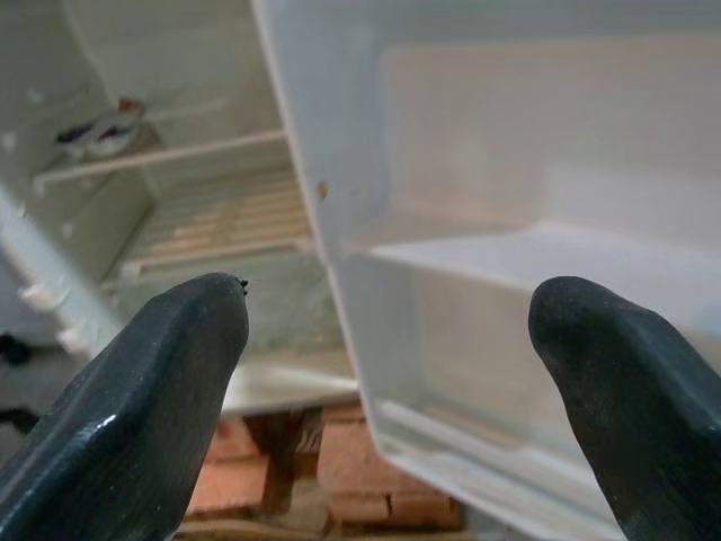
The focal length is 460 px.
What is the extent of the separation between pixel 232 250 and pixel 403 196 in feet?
1.160

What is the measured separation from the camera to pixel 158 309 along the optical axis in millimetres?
75

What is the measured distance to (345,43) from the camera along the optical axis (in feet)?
1.053

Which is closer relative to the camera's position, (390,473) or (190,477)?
(190,477)

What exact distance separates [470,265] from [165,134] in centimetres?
43.2

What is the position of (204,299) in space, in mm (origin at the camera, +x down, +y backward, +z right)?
(5, -80, -28)

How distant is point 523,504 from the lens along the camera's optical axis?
525 mm

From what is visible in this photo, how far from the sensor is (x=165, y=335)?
2.66 inches

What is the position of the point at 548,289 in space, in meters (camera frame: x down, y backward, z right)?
(0.003, -0.098, 0.040)

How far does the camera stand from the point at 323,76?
32.3cm

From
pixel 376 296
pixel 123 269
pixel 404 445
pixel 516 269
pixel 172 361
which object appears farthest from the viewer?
pixel 123 269

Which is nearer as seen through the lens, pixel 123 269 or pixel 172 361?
pixel 172 361

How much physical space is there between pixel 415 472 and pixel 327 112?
0.457 meters

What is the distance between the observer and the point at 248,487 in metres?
0.855

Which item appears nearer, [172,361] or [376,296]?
[172,361]

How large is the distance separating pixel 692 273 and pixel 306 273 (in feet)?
1.693

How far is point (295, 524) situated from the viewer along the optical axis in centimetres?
85.0

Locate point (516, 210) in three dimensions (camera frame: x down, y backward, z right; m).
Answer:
(-0.051, -0.369, 0.124)

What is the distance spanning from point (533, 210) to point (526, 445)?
1.106 ft

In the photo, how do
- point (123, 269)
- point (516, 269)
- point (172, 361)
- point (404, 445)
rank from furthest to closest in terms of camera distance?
point (123, 269) > point (404, 445) > point (516, 269) > point (172, 361)

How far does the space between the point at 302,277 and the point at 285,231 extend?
80mm

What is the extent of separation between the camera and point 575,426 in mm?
88

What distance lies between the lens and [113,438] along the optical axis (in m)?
0.056
